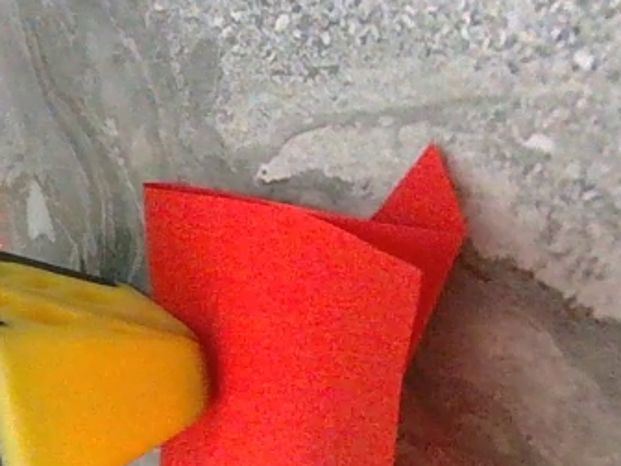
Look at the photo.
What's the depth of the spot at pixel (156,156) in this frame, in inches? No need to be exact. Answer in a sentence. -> The camera sees the spot at pixel (156,156) at a depth of 6in.
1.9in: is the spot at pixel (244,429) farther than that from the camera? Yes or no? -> Yes
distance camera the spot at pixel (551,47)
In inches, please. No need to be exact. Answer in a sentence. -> The estimated depth of the spot at pixel (551,47) from the camera is 3in.
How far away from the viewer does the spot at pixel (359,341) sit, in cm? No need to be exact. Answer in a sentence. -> The spot at pixel (359,341) appears at a camera distance of 9cm.
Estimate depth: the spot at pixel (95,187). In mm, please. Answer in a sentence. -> The spot at pixel (95,187) appears at a camera distance of 173mm.
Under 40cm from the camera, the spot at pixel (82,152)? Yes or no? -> Yes
